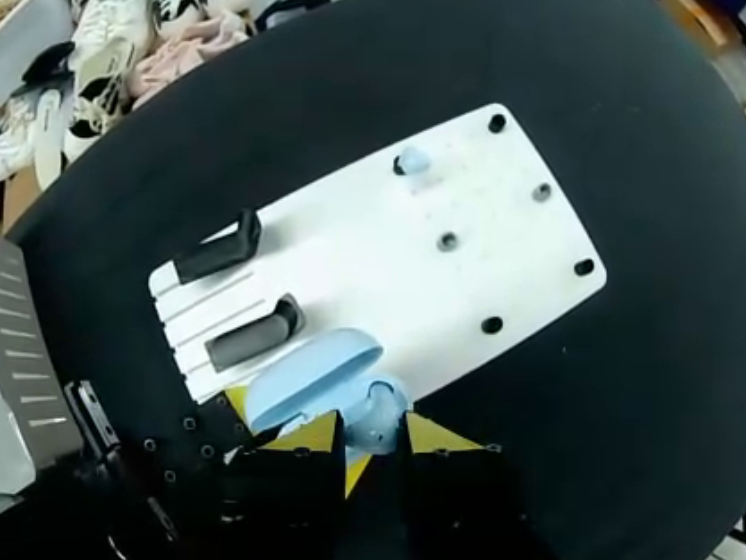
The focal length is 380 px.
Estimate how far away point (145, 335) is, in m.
0.246
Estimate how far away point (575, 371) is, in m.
0.235
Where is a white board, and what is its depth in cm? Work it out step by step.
Position in the image: (351, 244)
Endpoints: (318, 181), (431, 392)
Apparent size = √((431 − 318)² + (392 − 181)²) = 239 px
Real size ≈ 15.8 cm
Distance = focal length × real size ÷ apparent size = 380 × 15.8 ÷ 239 = 25.1 cm
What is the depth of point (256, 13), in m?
1.133
